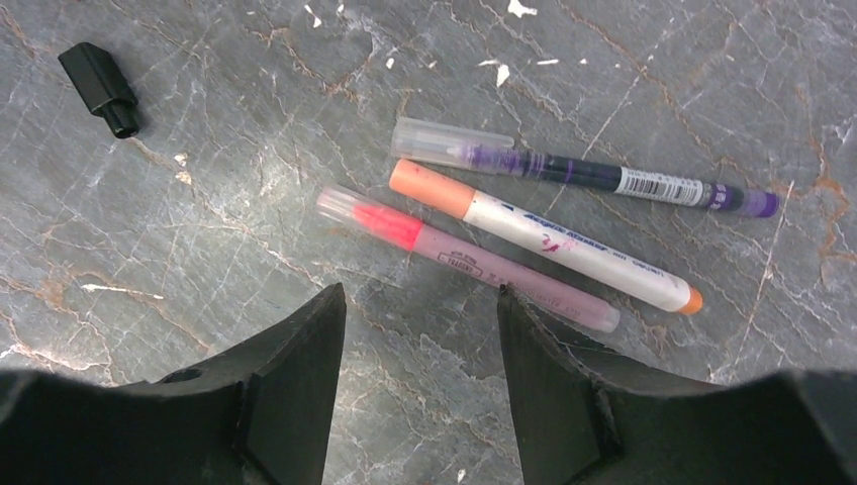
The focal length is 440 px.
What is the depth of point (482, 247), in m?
0.17
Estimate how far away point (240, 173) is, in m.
0.17
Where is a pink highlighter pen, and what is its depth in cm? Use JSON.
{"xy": [344, 206], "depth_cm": 15.6}
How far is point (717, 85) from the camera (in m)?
0.16
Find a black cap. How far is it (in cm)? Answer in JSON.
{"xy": [87, 61], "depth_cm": 15.6}
